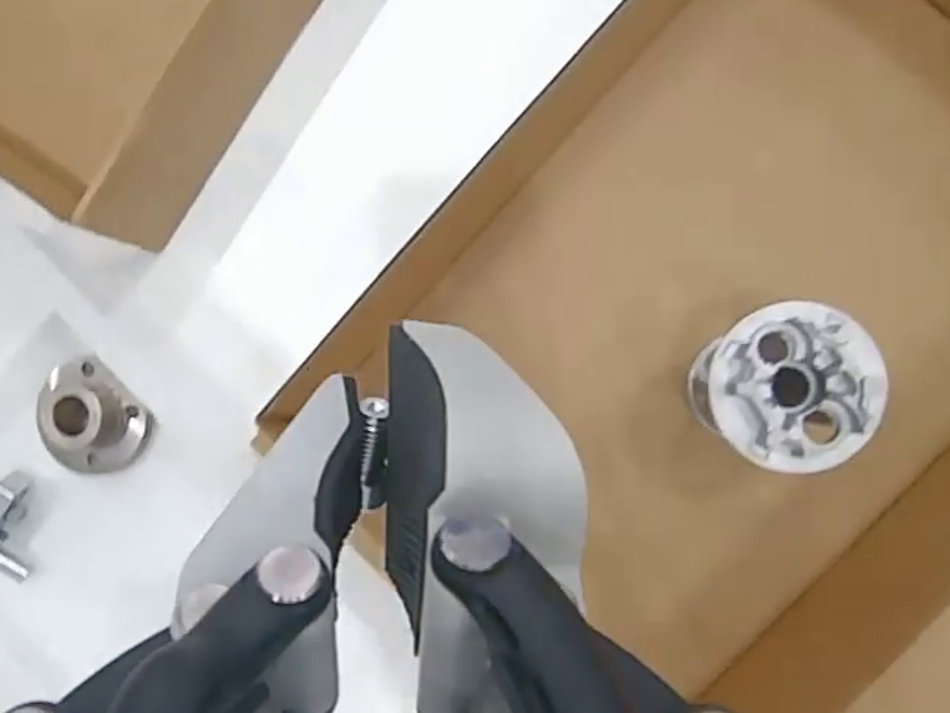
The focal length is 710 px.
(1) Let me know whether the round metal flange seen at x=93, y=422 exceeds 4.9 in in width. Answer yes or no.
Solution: no
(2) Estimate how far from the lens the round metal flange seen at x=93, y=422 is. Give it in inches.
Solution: 12.6
